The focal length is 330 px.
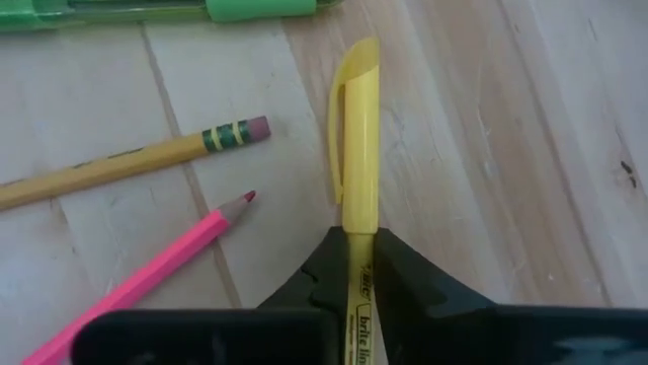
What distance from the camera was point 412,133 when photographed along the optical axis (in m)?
0.100

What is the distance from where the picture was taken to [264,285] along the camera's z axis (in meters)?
0.096

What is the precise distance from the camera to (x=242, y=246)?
0.313 feet

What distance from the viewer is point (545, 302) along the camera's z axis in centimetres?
10.5

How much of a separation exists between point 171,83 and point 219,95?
1.4cm

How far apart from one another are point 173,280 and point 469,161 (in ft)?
0.311

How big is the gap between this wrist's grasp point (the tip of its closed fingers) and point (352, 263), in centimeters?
1.9

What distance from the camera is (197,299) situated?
9.4 cm

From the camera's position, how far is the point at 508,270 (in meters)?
0.103

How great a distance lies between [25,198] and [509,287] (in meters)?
0.144

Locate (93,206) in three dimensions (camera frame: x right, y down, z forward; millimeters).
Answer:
(-65, 6, 91)

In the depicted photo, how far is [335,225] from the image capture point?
0.321 feet

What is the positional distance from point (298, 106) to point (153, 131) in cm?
4.2

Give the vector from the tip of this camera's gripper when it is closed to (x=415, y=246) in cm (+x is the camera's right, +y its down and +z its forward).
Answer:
(1.7, 0.0, -0.9)

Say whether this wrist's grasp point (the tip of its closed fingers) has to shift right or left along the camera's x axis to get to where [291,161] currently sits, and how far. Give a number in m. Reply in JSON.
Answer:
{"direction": "left", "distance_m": 0.021}

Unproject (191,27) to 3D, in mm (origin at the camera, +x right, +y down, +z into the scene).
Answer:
(-38, -45, 94)

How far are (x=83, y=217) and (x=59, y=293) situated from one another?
0.022 metres

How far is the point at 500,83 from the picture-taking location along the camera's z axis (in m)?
0.103

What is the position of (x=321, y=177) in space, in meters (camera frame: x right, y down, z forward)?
(-0.001, -0.002, 0.097)

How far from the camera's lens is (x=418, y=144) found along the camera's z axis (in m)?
0.100

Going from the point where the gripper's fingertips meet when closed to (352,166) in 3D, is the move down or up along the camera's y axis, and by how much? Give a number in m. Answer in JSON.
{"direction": "up", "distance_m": 0.023}
